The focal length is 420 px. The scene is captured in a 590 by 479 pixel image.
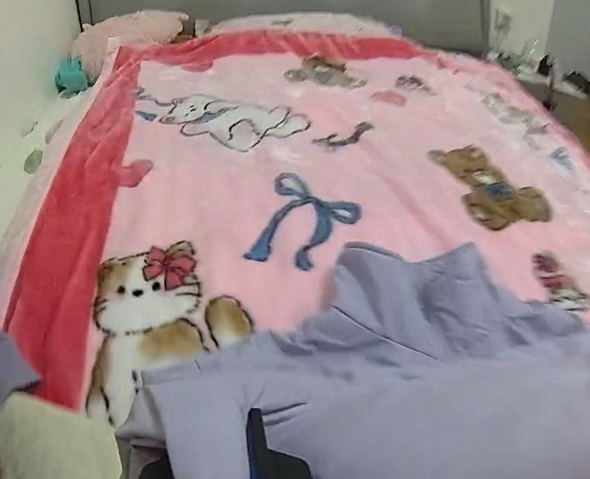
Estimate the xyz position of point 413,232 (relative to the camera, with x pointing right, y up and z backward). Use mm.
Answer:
(159, 14, -545)

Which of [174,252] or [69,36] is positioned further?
[69,36]

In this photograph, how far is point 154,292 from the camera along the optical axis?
0.441m

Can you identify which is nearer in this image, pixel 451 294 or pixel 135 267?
pixel 451 294

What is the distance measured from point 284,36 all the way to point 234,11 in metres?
0.339

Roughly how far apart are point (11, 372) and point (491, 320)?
48.4 cm

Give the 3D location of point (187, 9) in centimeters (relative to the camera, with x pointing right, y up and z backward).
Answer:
(-33.0, 82.6, -127.4)

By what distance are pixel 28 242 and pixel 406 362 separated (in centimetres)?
50.2

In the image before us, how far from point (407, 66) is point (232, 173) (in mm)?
693

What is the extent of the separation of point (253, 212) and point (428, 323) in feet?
0.889

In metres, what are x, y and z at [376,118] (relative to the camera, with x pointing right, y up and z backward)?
(0.166, 0.245, -0.803)

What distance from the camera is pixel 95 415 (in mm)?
329

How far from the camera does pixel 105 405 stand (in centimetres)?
33.8

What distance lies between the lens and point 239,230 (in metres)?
0.522

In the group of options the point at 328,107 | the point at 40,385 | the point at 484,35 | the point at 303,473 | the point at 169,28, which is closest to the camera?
the point at 303,473

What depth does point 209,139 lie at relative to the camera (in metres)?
0.712

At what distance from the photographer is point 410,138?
0.748 meters

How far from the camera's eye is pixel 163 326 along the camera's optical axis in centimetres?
40.6

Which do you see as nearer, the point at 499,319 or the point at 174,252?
the point at 499,319

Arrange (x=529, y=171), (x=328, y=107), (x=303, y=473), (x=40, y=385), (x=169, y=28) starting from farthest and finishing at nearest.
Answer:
(x=169, y=28), (x=328, y=107), (x=529, y=171), (x=40, y=385), (x=303, y=473)

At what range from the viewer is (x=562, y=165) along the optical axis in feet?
2.509

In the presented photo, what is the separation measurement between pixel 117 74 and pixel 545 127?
107.8cm

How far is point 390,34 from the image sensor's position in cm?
122.9
